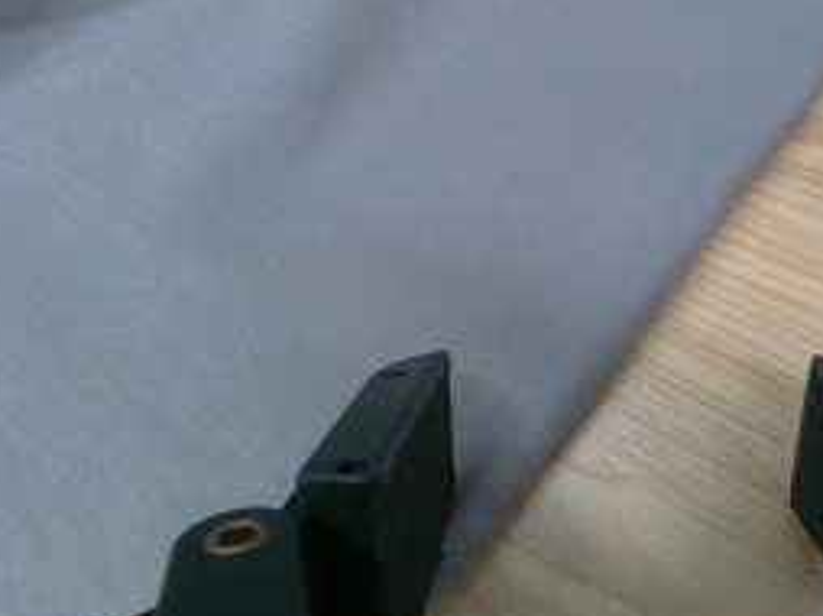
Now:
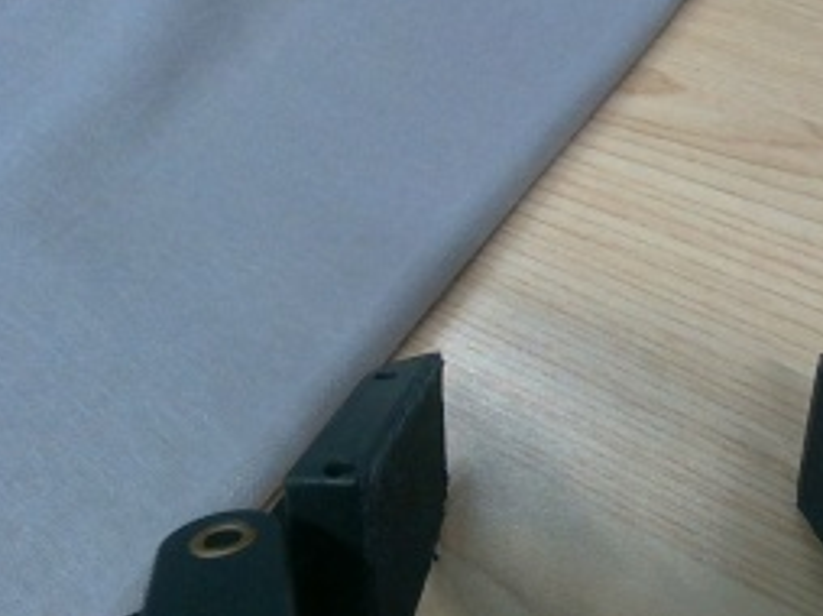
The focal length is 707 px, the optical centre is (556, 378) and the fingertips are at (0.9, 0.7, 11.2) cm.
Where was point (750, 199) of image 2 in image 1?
out of view
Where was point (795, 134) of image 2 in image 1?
out of view
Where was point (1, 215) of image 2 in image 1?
[167, 227]
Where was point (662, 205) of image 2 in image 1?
out of view
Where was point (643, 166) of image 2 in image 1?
out of view
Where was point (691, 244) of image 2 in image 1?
out of view
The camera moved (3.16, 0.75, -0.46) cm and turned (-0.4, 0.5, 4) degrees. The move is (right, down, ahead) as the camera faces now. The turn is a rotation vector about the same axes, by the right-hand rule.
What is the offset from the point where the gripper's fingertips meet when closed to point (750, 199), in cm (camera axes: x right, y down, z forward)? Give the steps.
Same point in image 1: out of view, so can't triangulate
Depth by eye ≈ 13.8 cm
Right of the camera = (x - centre x) × depth / focal length = (750 - 556) × 13.8 / 707 = 3.8 cm
Down from the camera = (y - centre y) × depth / focal length = (199 - 378) × 13.8 / 707 = -3.5 cm
Offset = (right, down, depth) - fingertips = (3.8, -3.5, 13.8) - (0.9, 0.7, 11.2) = (2.9, -4.2, 2.6) cm
Would closing now pinch that exact spot? no
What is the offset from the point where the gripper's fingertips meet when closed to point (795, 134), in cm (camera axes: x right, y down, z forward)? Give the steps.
Same point in image 1: out of view, so can't triangulate
Depth by eye ≈ 14.7 cm
Right of the camera = (x - centre x) × depth / focal length = (795 - 556) × 14.7 / 707 = 5.0 cm
Down from the camera = (y - centre y) × depth / focal length = (134 - 378) × 14.7 / 707 = -5.1 cm
Offset = (right, down, depth) - fingertips = (5.0, -5.1, 14.7) - (0.9, 0.7, 11.2) = (4.1, -5.8, 3.5) cm
Would closing now pinch that exact spot? no
